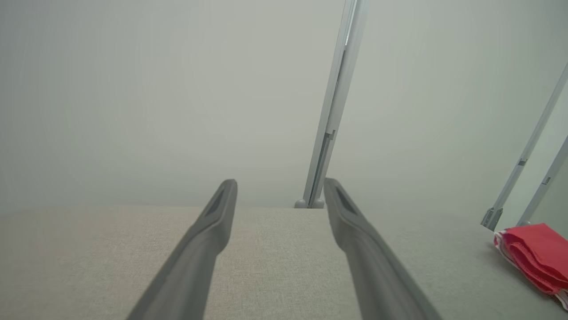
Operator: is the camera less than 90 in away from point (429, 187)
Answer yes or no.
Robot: Yes
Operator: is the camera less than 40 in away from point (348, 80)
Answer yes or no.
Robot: Yes
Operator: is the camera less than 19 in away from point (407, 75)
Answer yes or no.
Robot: No
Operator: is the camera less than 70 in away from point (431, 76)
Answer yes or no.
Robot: Yes
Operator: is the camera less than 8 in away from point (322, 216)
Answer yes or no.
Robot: No
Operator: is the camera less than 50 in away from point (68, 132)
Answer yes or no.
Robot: Yes
